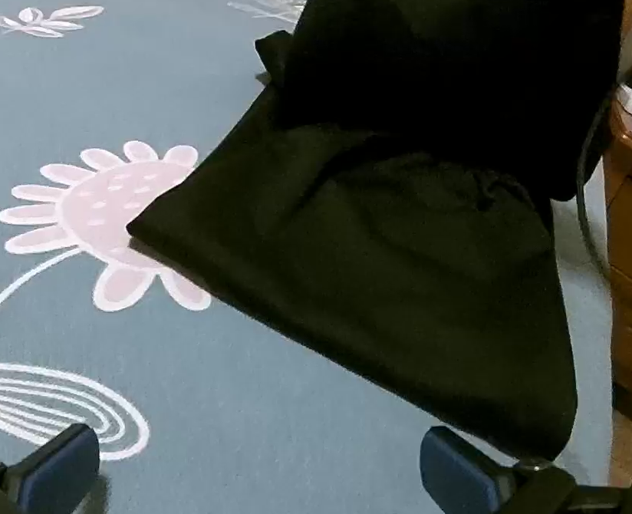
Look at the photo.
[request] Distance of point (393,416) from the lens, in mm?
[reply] 224 mm.
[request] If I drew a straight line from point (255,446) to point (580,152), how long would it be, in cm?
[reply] 32.0 cm
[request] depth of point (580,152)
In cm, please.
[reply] Looks like 38.0 cm.
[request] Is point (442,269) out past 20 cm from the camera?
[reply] Yes.
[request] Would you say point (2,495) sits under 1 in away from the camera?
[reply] No.
